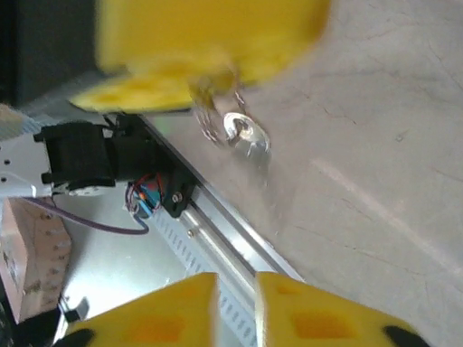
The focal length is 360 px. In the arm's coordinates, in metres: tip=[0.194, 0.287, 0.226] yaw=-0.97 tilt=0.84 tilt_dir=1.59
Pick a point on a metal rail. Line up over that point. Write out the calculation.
Metal rail: at (218, 241)
Spot straight below the gripper: (443, 194)
Error right in the picture ≈ -0.237 m
Error up in the picture ≈ -0.079 m
Picture right, in the arm's axes = (cos(yaw), sin(yaw)) = (cos(-0.97), sin(-0.97)) = (0.565, -0.825)
Picture up, in the arm's axes = (-sin(yaw), cos(yaw)) = (0.825, 0.565)
Move = error right × picture right + error up × picture up = -0.237 × (0.565, -0.825) + (-0.079) × (0.825, 0.565) = (-0.199, 0.151) m
New position = tip + move = (0.194, 0.287) + (-0.199, 0.151) = (-0.005, 0.438) m
Length of the move = √((-0.199)² + 0.151²) = 0.250 m
Lined up before moving (within 0.02 m)? 0.250 ≥ 0.02, so no
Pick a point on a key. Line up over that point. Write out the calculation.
Key: at (243, 130)
Spot straight below the gripper: (443, 194)
Error right in the picture ≈ -0.192 m
Error up in the picture ≈ 0.051 m
Picture right, in the arm's axes = (cos(yaw), sin(yaw)) = (cos(-0.97), sin(-0.97)) = (0.565, -0.825)
Picture up, in the arm's axes = (-sin(yaw), cos(yaw)) = (0.825, 0.565)
Move = error right × picture right + error up × picture up = -0.192 × (0.565, -0.825) + 0.051 × (0.825, 0.565) = (-0.066, 0.187) m
New position = tip + move = (0.194, 0.287) + (-0.066, 0.187) = (0.128, 0.474) m
Length of the move = √((-0.066)² + 0.187²) = 0.198 m
Lined up before moving (within 0.02 m)? 0.198 ≥ 0.02, so no
